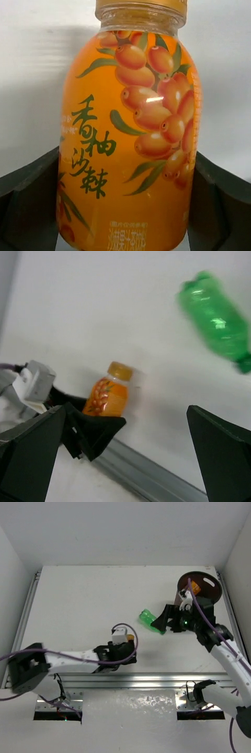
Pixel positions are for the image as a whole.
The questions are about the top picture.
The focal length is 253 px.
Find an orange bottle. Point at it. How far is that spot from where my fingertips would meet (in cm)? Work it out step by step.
Where the fingertips would meet: pixel (123, 149), depth ~ 14.9 cm
Orange bottle: pixel (128, 138), depth ~ 9.3 cm
Ahead = object depth - fingertip depth = 9.3 - 14.9 = -5.6 cm
Right of the fingertips ~ 0.4 cm
Down from the fingertips ~ -1.0 cm
Distance = sqrt(ahead**2 + right**2 + down**2) = sqrt((-5.6)**2 + 0.4**2 + (-1.0)**2) = 5.7 cm
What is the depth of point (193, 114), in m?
0.10
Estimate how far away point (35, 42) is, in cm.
17.1
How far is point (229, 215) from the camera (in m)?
0.07
